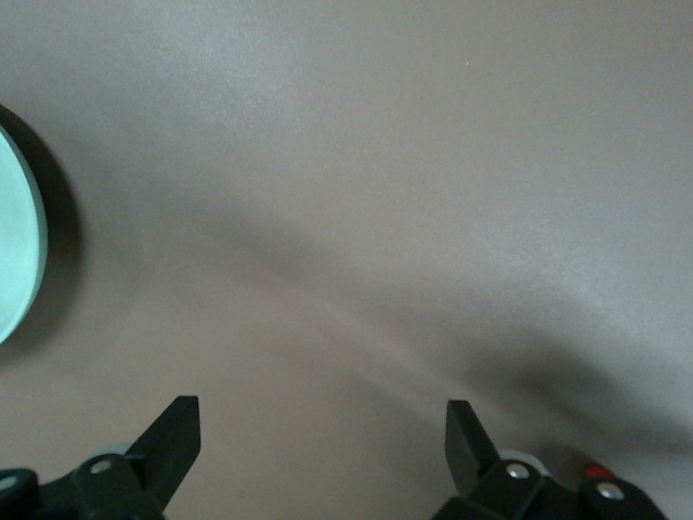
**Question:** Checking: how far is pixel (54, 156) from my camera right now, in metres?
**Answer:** 0.271 metres or so.

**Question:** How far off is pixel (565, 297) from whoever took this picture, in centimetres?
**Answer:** Somewhere near 27.1 centimetres.

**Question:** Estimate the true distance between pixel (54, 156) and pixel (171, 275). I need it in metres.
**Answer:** About 0.107 metres apart.

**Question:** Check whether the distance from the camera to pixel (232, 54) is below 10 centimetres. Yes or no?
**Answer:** No.

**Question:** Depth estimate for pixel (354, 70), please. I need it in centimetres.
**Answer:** I'd estimate 25.4 centimetres.

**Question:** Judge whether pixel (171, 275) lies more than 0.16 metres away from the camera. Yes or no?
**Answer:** Yes.

